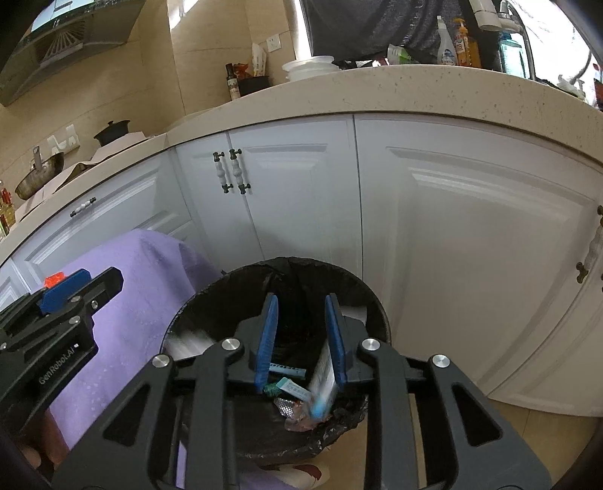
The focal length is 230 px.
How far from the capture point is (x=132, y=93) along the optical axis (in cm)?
84.1

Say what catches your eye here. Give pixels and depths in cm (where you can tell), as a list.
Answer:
- white-and-blue packet (323, 384)
- black-lined trash bin (211, 298): 32.0 cm

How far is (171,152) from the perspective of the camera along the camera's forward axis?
0.736m

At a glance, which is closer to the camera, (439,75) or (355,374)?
(355,374)

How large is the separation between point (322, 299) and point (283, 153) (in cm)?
28.4

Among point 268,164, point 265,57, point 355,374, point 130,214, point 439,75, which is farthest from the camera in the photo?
point 265,57

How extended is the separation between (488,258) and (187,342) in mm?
445

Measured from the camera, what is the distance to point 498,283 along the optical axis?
0.259 metres

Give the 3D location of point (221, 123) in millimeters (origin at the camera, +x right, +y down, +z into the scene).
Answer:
(-187, -280, 467)

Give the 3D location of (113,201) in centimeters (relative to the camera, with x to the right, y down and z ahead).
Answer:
(-66.7, -15.1, 61.2)

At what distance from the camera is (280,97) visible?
0.329 m

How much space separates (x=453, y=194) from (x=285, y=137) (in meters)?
0.304

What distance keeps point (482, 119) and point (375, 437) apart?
0.937 feet

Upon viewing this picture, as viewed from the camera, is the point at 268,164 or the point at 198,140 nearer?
the point at 268,164

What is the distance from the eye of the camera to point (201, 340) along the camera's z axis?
0.292m

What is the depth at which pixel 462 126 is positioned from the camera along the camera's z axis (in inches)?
7.90

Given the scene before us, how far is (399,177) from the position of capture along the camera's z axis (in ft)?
1.015

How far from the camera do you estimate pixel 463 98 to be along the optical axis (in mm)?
167
